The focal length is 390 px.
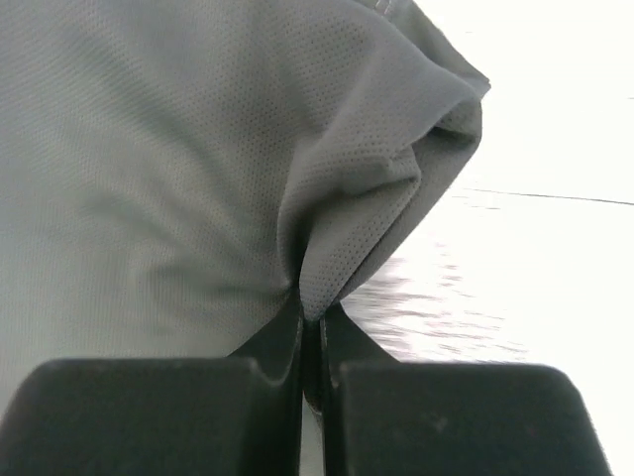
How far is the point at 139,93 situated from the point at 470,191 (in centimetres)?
12.1

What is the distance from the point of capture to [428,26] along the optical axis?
0.401 ft

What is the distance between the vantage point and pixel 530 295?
0.499 ft

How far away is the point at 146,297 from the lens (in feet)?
0.509

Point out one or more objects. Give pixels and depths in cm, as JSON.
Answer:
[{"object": "cloth", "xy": [358, 238], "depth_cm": 11.3}]

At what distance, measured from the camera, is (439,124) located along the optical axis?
0.392ft

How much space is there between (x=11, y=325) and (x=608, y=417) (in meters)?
0.262

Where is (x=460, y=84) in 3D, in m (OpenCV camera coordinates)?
(0.040, -0.044, 0.109)

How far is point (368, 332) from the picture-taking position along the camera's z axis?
162mm

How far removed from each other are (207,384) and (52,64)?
5.82 inches

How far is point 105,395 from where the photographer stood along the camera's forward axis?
3.2cm

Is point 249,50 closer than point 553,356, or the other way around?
point 249,50

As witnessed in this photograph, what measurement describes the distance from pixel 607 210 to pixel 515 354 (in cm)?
6.6

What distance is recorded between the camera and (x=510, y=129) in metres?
0.133

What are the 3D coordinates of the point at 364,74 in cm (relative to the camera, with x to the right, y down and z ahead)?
(1.3, -4.8, 11.1)

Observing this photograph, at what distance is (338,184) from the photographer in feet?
0.376

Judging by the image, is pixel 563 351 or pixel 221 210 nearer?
pixel 221 210

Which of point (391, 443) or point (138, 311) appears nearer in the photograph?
point (391, 443)
